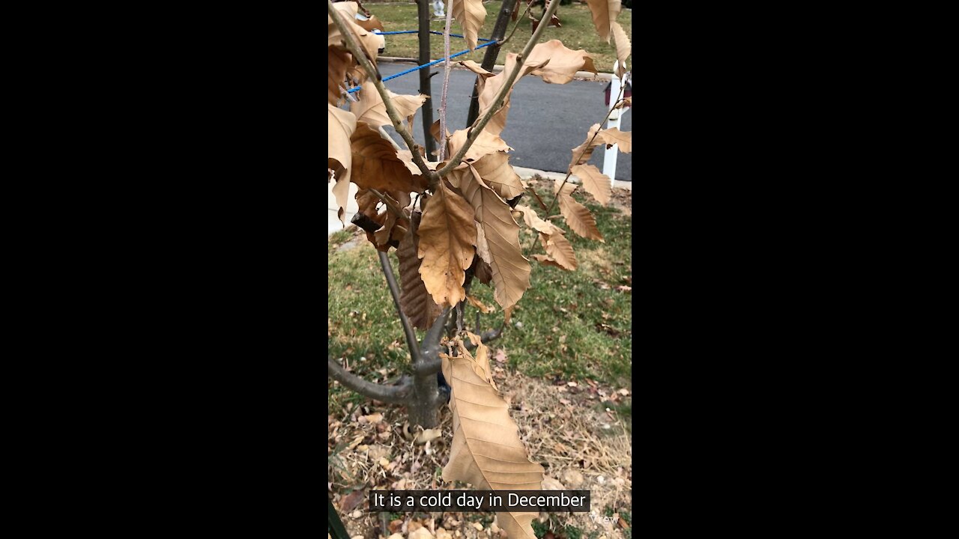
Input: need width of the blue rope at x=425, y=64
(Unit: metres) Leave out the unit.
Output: 0.01
